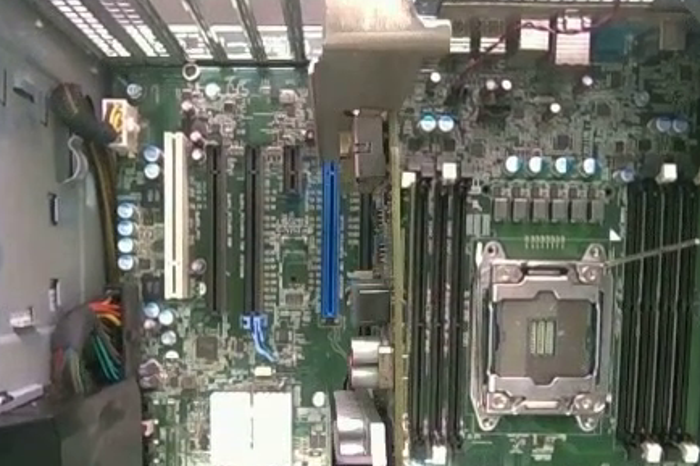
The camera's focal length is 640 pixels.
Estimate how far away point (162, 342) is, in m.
0.347
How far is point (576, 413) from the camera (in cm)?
34.7
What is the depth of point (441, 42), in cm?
12.2
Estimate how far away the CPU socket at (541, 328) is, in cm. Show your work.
Physical size ≈ 8.3 cm
Opposite edges: (541, 260), (541, 413)
Size in the image = 413 − 260 = 153 px
Depth = focal length × physical size / size in the image = 640 × 8.3 / 153 = 34.7 cm
